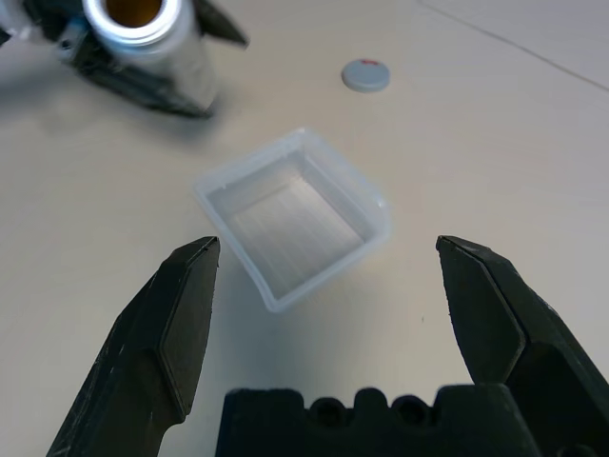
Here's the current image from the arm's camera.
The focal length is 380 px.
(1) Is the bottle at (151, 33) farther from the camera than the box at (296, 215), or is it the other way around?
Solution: box
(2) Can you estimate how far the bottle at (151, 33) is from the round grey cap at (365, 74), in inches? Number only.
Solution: 9.8
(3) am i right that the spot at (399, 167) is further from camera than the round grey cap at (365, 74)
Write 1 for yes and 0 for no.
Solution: 0
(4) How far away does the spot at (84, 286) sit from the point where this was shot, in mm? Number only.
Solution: 258
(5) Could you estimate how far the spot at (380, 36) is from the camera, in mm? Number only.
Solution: 453
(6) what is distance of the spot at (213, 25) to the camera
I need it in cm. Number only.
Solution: 25.8
